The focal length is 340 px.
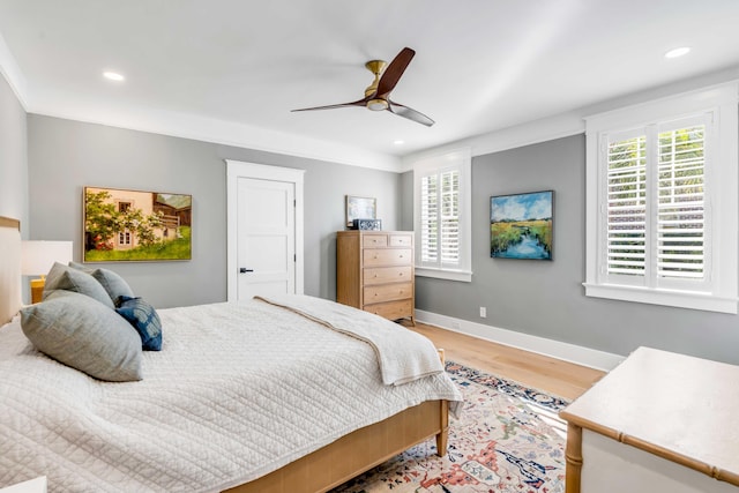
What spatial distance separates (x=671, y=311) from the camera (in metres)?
2.97

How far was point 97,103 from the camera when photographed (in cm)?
320

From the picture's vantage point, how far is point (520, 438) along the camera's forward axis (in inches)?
89.2

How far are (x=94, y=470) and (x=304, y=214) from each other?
145 inches

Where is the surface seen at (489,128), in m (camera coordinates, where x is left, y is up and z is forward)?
(-1.44, 1.42, 4.15)

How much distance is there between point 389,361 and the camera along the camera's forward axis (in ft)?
5.82

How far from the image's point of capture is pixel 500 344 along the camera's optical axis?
4.18m

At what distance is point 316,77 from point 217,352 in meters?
2.24

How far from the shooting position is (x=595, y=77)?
282 cm

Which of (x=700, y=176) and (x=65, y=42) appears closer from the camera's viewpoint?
(x=65, y=42)

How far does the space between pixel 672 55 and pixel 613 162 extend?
100 cm

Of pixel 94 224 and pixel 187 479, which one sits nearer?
pixel 187 479

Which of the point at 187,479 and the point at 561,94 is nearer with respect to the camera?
the point at 187,479

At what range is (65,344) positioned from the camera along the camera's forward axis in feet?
4.04

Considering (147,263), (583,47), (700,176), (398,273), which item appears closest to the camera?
(583,47)

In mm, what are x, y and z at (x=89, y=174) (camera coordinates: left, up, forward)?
(2602, 665, 3199)

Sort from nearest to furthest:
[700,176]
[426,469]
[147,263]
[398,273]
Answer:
[426,469] < [700,176] < [147,263] < [398,273]

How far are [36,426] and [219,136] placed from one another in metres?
3.44

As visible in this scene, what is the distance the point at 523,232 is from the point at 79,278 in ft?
13.0

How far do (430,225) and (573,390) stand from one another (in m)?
2.80

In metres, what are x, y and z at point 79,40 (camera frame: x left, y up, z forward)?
(1.93, 1.37, 2.29)

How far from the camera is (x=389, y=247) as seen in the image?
4730mm

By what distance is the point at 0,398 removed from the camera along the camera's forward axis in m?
0.99
